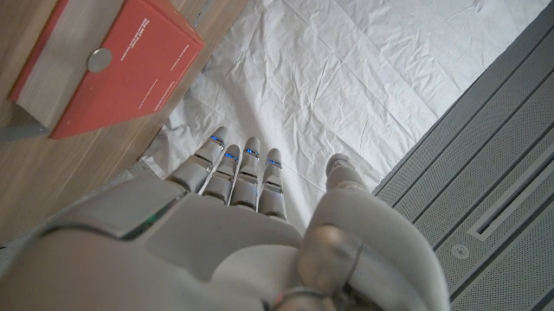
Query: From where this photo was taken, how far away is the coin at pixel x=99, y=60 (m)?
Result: About 0.168 m
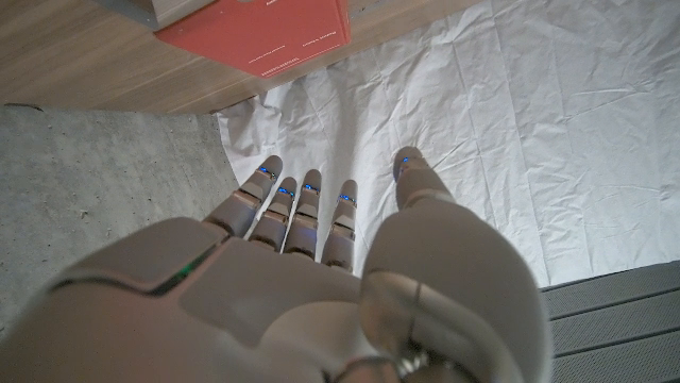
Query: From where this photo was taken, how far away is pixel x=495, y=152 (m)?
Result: About 0.682 m
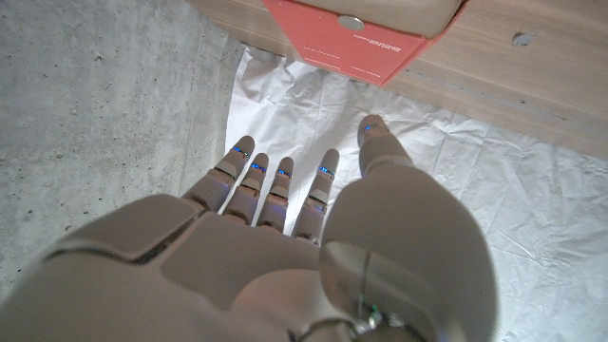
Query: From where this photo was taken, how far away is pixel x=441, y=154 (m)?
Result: About 0.664 m
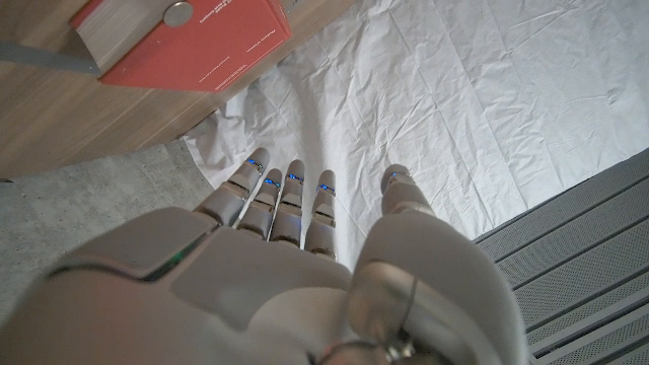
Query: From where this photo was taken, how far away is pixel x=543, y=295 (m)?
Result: About 1.180 m
